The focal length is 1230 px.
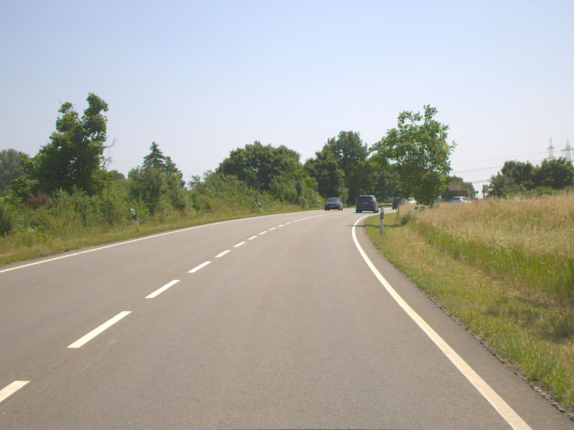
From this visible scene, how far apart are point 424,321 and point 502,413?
19.9ft

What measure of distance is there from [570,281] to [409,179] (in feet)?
153

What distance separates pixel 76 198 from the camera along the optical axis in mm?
48022

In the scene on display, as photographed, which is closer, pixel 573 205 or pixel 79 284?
pixel 79 284

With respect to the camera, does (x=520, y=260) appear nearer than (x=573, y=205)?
Yes

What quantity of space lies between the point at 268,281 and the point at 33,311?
6.31 meters

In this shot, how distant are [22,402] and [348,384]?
258cm

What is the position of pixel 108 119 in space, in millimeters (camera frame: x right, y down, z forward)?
(-8083, -4296, 55885)

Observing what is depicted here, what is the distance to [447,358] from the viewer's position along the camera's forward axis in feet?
38.2

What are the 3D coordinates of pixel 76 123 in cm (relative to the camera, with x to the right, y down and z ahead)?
(-954, -413, 5599)

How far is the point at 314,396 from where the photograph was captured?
9261 millimetres

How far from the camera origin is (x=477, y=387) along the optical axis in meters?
9.78

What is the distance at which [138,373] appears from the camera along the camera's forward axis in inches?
409

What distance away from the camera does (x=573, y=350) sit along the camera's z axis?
1212 centimetres

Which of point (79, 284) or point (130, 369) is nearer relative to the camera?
point (130, 369)

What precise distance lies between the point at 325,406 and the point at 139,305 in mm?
8007

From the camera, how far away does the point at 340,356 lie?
11602 mm

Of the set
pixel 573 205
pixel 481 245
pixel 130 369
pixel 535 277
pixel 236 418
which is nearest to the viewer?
pixel 236 418

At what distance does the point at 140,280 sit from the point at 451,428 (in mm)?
13227

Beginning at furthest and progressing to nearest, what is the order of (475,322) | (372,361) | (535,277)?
1. (535,277)
2. (475,322)
3. (372,361)

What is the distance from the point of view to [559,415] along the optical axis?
27.8ft

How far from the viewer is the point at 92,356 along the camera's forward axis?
446 inches

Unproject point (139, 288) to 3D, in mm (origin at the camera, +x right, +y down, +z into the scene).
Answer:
(-2314, 1151, 19260)
